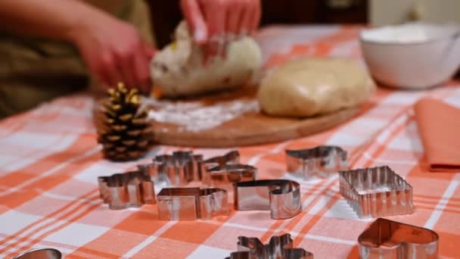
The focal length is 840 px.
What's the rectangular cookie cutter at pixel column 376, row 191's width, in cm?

4.1 cm

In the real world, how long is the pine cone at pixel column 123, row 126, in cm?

7.3 cm

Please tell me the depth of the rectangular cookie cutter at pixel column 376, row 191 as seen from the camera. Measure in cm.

67.4 cm

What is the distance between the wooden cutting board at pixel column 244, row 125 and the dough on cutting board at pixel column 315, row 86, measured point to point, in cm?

8.0 cm

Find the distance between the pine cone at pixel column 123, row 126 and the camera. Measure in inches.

31.0 in

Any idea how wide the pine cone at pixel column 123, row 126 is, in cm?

4.8 cm

